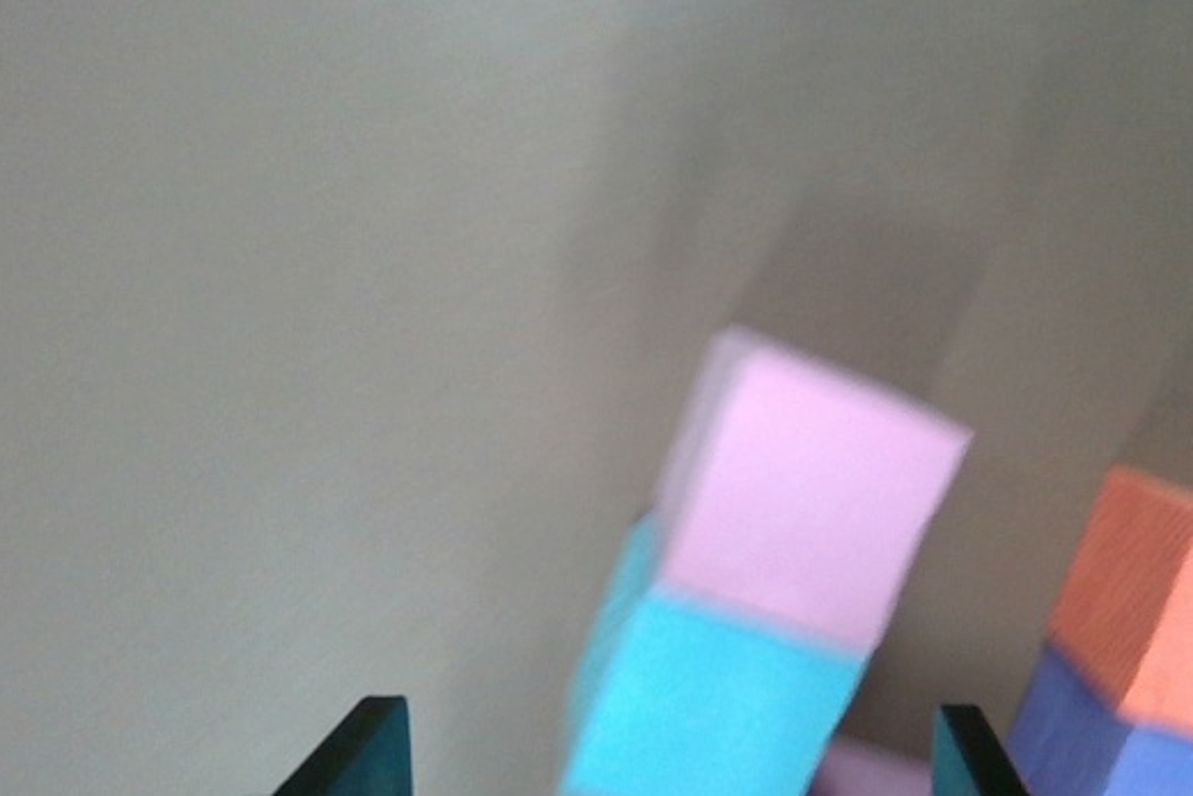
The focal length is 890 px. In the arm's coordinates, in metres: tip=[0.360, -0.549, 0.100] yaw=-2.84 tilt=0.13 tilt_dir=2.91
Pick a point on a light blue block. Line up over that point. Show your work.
Light blue block: at (710, 714)
Spot straight below the gripper: (662, 634)
Offset right in the picture ≈ 0.012 m
Offset up in the picture ≈ -0.022 m
Picture right, in the arm's axes = (cos(yaw), sin(yaw)) = (cos(-2.84), sin(-2.84)) = (-0.955, -0.297)
Picture up, in the arm's axes = (-sin(yaw), cos(yaw)) = (0.297, -0.955)
Move = offset right * picture right + offset up * picture up = 0.012 * (-0.955, -0.297) + (-0.022) * (0.297, -0.955) = (-0.018, 0.017) m
Goal = tip + move = (0.360, -0.549) + (-0.018, 0.017) = (0.342, -0.532) m
Length of the move = sqrt((-0.018)^2 + 0.017^2) = 0.025 m
Lined up already (within 0.02 m)? 0.025 >= 0.02, so no
